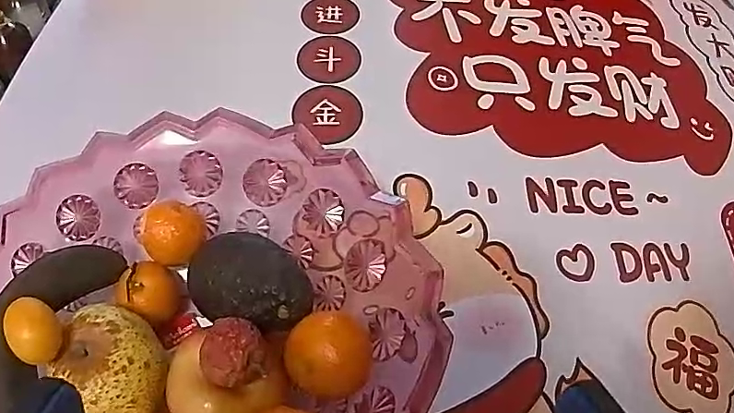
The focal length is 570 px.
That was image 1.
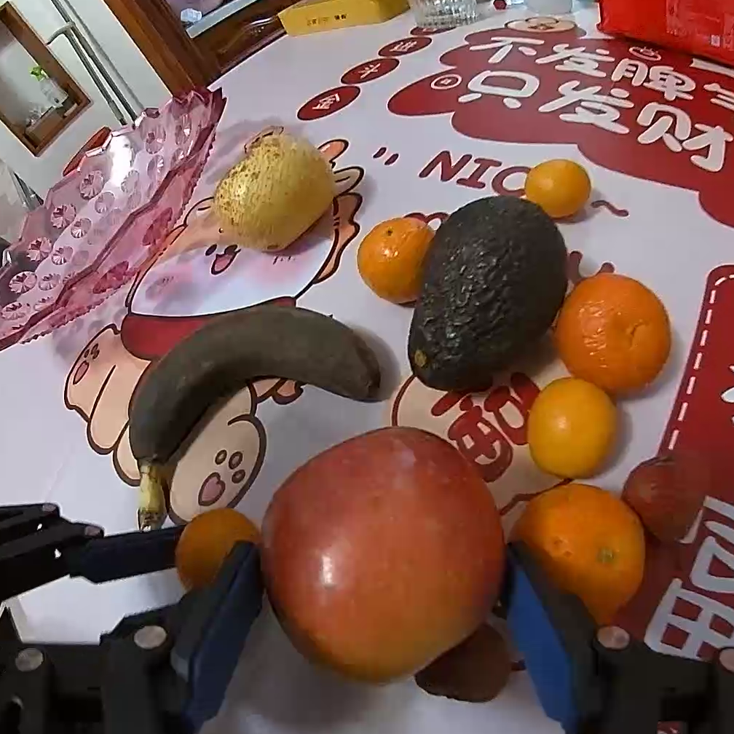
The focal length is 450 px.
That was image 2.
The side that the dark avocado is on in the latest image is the right.
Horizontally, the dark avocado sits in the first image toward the left.
